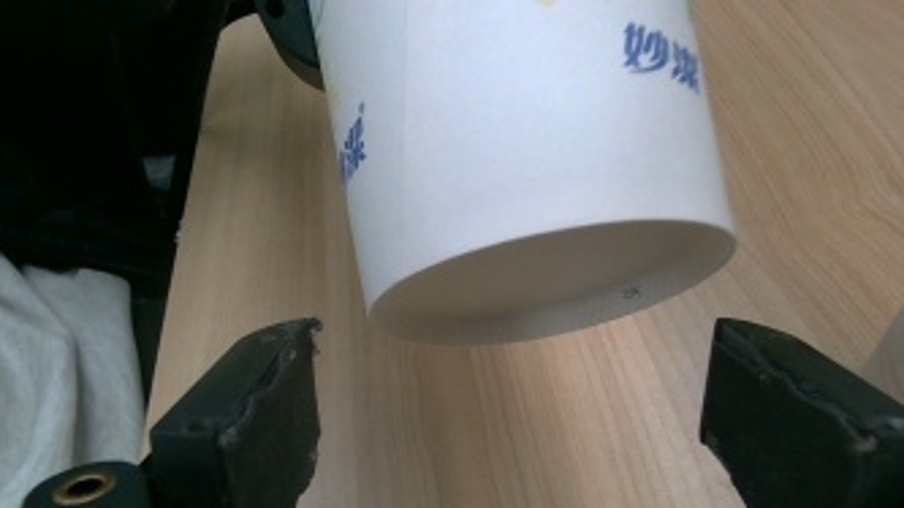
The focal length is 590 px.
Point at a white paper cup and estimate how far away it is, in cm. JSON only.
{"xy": [530, 158], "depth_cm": 7.0}
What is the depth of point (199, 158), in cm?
34.6
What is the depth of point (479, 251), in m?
0.07
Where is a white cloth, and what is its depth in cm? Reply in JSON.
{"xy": [14, 373], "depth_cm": 25.7}
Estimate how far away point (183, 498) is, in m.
0.07
